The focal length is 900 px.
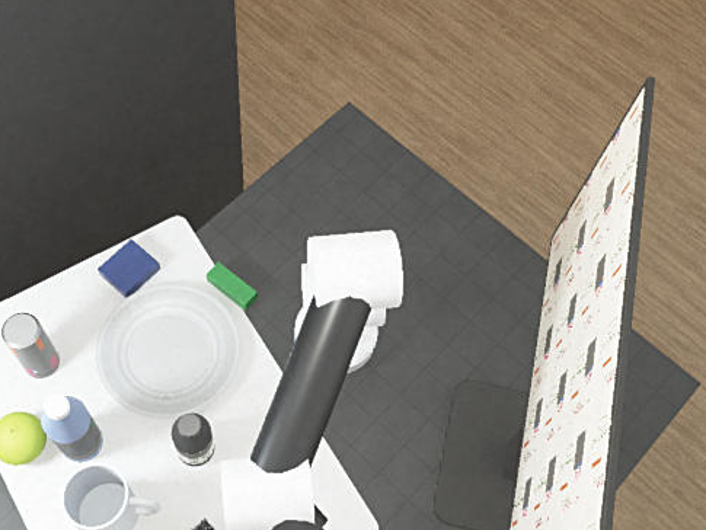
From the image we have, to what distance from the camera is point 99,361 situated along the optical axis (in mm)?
1324

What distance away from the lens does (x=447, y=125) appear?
263.4 centimetres

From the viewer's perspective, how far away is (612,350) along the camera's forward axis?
34.49 inches

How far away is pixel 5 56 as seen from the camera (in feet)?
4.218

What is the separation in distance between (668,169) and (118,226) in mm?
1598

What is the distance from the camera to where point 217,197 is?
2.170 meters

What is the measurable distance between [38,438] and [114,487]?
0.410 feet

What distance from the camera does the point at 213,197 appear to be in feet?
7.056

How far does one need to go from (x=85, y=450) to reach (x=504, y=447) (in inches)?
23.58

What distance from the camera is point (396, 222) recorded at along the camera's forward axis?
1.490 metres

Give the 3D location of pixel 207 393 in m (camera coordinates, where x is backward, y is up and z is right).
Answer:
(-1.319, -0.190, -0.214)

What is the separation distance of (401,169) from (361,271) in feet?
1.638

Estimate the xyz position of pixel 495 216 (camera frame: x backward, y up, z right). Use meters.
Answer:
(-2.513, 0.135, 0.394)

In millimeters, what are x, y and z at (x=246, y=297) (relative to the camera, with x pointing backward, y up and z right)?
(-1379, -50, -163)

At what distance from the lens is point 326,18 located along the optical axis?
2775 millimetres

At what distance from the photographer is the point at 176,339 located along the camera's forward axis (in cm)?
136.2

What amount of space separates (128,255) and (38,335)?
0.226 m

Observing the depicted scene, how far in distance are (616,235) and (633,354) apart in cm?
51.2
